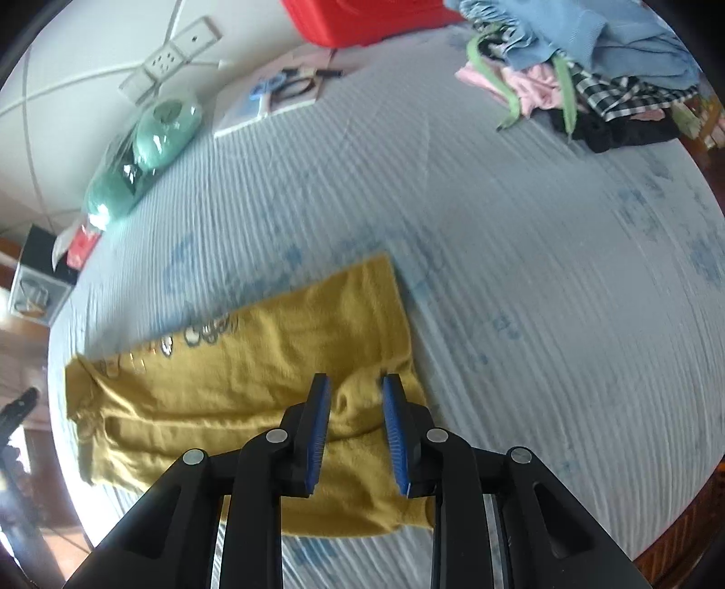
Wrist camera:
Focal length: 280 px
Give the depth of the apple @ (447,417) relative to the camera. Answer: I can't answer that: there isn't an apple in the photo.
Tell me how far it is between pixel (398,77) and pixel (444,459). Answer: 14.8 in
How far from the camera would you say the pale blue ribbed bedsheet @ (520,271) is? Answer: 6.6 in
